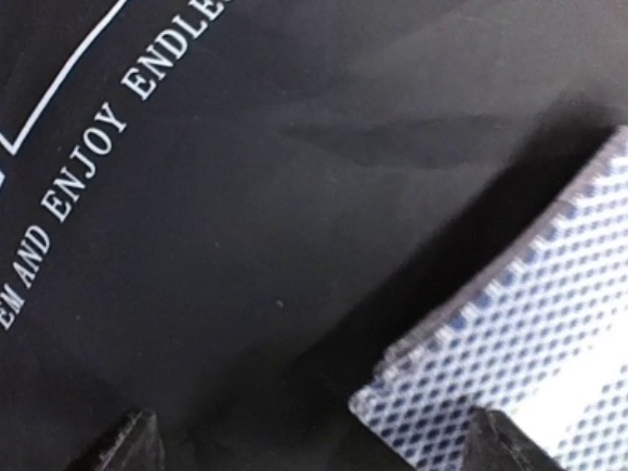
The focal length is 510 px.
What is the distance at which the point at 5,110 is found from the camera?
104 mm

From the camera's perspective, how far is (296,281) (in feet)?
0.372

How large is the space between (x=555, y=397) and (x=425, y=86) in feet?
0.244

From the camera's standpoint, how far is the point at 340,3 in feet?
0.350

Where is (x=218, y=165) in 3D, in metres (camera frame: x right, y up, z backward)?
(-0.021, 0.015, -0.109)

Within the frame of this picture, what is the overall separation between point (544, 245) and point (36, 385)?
12.4 cm

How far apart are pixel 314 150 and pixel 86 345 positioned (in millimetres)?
72

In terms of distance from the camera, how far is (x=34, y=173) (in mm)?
107

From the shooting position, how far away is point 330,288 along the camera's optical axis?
4.49 inches

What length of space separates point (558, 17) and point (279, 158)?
79mm

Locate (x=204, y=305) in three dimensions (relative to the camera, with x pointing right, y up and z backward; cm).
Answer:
(-2.5, -1.6, -11.3)

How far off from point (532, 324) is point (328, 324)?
0.148 feet

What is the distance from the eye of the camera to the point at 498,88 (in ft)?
0.363

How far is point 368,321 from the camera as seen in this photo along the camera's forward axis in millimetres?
115

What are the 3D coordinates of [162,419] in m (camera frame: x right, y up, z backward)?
(-0.037, -0.046, -0.117)

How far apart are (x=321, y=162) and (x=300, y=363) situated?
4.6cm

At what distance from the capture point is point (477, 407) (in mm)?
95

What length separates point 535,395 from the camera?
0.312 feet
